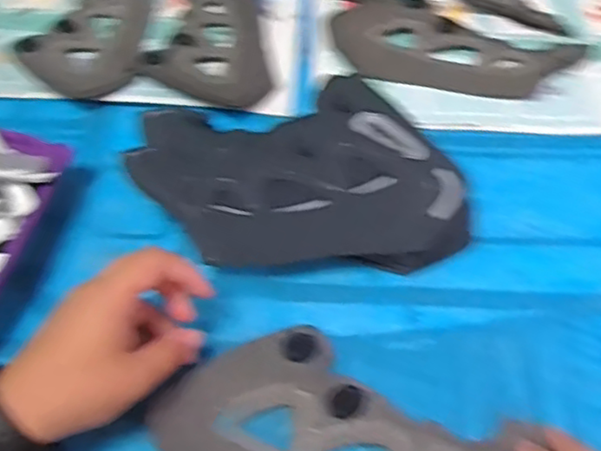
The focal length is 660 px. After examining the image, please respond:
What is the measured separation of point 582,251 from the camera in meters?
0.484

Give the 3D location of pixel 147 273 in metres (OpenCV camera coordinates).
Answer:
(-0.082, 0.026, 0.348)

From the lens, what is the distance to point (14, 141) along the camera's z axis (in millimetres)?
470

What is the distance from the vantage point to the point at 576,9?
2.193 ft

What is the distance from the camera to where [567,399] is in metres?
0.418

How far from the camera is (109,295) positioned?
1.104 ft

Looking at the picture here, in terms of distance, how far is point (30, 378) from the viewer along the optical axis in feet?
1.043

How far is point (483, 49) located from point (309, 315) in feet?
1.044

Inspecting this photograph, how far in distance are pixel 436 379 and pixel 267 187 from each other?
160 millimetres

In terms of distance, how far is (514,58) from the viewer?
610 mm

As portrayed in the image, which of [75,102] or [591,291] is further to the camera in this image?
[75,102]

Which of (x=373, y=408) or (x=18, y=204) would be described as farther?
(x=18, y=204)

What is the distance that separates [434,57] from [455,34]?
1.61 inches

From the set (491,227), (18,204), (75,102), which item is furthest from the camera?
(75,102)

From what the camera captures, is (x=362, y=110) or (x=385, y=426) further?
(x=362, y=110)

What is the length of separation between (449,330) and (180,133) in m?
0.220

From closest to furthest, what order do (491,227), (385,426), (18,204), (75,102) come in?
(385,426) → (18,204) → (491,227) → (75,102)

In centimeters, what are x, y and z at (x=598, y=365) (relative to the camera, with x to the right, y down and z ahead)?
(17.9, 8.5, 43.2)

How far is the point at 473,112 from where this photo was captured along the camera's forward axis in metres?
0.549

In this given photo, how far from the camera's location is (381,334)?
43.2cm

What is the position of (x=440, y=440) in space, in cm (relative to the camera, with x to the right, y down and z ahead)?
(7.6, 11.9, 38.1)

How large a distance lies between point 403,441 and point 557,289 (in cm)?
15.8

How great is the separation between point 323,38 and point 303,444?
0.369 meters
